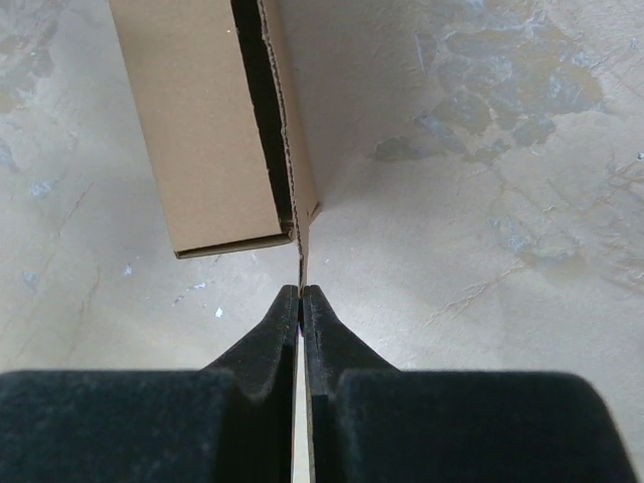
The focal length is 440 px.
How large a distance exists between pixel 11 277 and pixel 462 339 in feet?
1.055

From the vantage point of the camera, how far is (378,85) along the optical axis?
24.3 cm

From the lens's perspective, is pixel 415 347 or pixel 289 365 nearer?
pixel 289 365

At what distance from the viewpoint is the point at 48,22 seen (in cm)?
27.7

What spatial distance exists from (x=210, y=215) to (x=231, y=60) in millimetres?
58

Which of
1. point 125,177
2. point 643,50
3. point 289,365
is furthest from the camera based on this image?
point 125,177

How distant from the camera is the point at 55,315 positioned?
31.3 cm

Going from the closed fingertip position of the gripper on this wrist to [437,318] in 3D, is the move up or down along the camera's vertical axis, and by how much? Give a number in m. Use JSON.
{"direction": "down", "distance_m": 0.027}

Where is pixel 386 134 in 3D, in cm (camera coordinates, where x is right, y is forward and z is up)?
(3.6, 24.6, 6.0)

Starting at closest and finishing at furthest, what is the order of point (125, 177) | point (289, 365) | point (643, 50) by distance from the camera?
point (289, 365) < point (643, 50) < point (125, 177)

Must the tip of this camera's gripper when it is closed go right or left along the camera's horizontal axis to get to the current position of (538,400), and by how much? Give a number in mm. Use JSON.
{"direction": "right", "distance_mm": 24}

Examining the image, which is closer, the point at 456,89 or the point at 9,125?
the point at 456,89

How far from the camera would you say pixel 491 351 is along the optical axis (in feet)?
0.831

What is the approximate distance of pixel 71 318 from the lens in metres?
0.310

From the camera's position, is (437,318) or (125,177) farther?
(125,177)

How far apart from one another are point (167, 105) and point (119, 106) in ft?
0.446

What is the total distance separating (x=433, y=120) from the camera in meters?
0.240

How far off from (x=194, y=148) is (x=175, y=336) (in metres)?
0.170

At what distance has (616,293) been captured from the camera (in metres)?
0.235

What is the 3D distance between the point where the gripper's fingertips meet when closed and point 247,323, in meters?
0.143

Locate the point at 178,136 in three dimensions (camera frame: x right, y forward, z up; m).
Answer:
(-0.055, 0.167, 0.041)

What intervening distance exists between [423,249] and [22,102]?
28.3 centimetres

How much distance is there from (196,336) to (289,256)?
3.45 inches

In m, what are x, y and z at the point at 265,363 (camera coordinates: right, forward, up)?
(-0.011, 0.080, -0.023)

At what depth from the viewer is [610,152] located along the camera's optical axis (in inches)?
8.89

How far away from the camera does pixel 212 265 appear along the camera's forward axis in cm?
28.0

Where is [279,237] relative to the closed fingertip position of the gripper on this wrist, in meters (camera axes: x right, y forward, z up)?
(-0.009, 0.021, 0.019)
